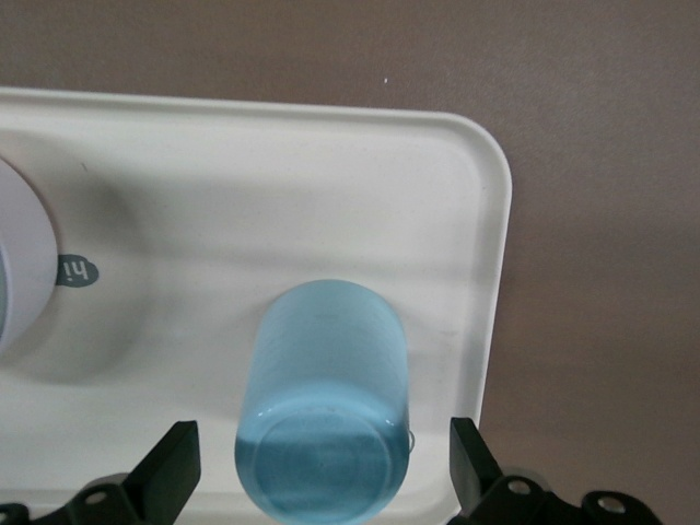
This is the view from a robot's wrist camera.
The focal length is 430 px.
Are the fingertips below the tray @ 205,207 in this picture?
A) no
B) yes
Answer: B
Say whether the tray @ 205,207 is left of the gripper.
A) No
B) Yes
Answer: B
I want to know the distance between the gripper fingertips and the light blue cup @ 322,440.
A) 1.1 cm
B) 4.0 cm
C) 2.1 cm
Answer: B
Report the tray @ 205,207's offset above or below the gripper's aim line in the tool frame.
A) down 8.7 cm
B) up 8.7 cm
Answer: B
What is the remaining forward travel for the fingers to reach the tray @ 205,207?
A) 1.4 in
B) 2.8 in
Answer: A
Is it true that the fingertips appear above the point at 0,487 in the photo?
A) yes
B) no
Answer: A
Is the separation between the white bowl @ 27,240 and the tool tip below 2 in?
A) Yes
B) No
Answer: B
